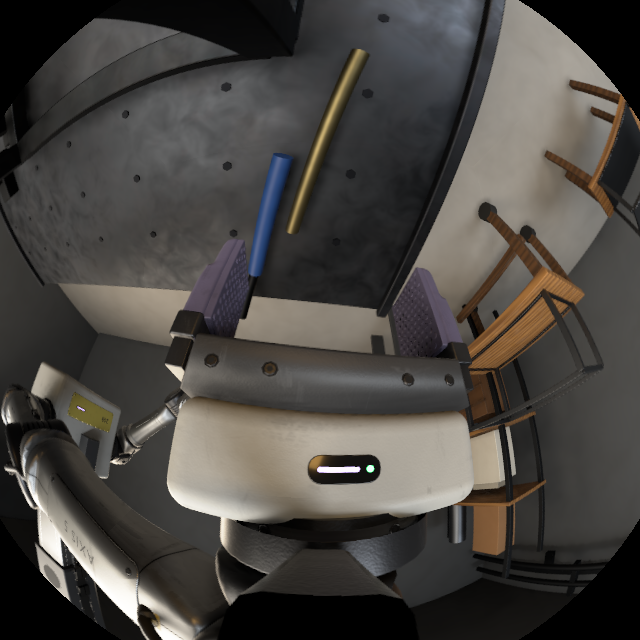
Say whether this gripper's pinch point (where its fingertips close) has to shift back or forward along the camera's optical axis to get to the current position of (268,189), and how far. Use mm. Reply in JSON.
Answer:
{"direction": "forward", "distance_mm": 159}

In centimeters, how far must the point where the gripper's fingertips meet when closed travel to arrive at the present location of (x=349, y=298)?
39.1

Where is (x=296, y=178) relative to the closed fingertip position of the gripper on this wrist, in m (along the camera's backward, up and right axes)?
(-0.170, 0.190, -0.041)

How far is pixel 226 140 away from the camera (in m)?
0.240

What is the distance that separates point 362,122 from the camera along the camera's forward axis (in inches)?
8.78

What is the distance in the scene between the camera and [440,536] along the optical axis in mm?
1495

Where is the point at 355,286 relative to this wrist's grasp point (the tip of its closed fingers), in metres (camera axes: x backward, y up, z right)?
(-0.354, 0.047, 0.072)

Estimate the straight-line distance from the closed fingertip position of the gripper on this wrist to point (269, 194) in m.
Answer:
0.242

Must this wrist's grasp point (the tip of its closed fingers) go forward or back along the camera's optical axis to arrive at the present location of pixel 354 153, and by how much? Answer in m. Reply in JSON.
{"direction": "forward", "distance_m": 0.134}

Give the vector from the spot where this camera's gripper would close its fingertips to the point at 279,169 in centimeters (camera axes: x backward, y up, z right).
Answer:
(-13.3, 18.2, -6.1)

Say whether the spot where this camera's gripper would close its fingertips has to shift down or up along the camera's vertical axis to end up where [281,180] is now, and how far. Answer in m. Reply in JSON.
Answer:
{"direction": "up", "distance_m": 0.174}

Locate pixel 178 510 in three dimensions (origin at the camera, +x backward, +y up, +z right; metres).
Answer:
(-1.435, -1.985, -1.474)

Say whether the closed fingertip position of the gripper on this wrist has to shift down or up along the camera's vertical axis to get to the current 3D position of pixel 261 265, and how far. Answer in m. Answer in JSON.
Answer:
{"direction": "up", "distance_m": 0.078}

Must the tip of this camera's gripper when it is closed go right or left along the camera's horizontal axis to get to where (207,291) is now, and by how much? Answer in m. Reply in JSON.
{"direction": "left", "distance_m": 0.050}

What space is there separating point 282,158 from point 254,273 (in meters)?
0.227

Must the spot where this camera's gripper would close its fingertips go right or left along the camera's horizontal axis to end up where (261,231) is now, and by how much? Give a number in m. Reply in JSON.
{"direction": "left", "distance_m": 0.101}

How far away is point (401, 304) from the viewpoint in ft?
0.441

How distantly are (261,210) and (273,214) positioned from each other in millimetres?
20

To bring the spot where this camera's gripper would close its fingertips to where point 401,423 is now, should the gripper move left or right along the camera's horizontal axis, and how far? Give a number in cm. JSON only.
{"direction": "right", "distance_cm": 1.9}
